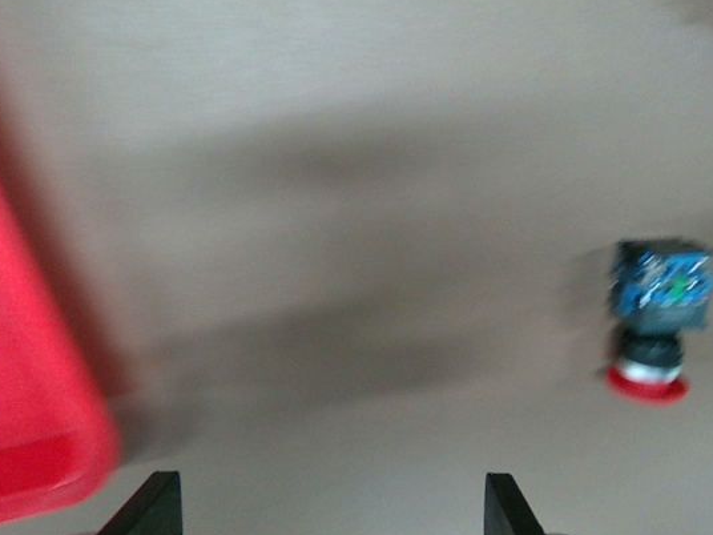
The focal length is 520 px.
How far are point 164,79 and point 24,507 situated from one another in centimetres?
20.7

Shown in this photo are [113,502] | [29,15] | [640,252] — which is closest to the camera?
[29,15]

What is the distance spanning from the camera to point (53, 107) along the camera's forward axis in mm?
211

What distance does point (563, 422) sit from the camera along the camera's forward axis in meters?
0.288

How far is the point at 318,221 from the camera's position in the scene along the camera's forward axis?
9.36 inches

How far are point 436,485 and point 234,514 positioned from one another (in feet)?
0.384

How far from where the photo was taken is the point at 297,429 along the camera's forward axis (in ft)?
0.894

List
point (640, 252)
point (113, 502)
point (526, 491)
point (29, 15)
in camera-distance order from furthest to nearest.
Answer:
point (526, 491), point (113, 502), point (640, 252), point (29, 15)

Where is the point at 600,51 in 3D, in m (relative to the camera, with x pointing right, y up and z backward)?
(0.106, 0.094, -0.224)

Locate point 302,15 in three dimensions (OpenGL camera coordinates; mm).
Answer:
(-21, 101, -210)

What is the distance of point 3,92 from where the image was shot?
20.7 cm

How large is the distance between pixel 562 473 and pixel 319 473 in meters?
0.145

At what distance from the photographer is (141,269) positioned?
23.6 centimetres

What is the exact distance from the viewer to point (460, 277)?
0.253 m

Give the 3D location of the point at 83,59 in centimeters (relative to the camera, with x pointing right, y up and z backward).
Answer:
(-10.7, 8.2, -20.7)

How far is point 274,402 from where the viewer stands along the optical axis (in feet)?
0.873

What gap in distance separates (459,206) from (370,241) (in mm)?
45

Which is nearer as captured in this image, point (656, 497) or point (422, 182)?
point (422, 182)

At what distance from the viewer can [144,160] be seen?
22.2 centimetres

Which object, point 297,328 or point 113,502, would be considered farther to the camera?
point 113,502

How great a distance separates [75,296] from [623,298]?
261 millimetres

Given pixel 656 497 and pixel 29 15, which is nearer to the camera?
pixel 29 15

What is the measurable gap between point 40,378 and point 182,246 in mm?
98
